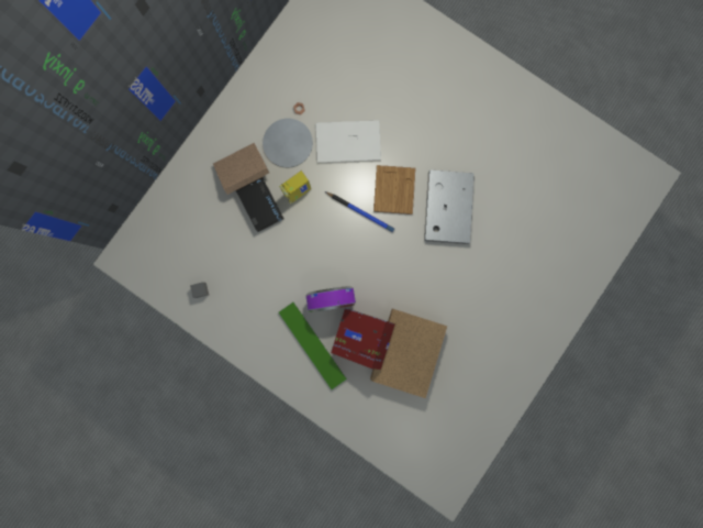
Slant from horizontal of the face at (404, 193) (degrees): 0
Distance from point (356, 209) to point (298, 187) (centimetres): 12
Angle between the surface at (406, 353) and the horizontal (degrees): 0
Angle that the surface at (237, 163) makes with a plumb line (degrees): 64
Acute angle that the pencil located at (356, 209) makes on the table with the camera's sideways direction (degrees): 30
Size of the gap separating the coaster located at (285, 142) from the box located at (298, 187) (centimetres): 3
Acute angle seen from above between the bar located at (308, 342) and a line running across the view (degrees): 55
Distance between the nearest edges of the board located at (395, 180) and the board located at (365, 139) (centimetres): 1
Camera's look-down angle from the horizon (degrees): 85
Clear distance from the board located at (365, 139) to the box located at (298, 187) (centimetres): 4
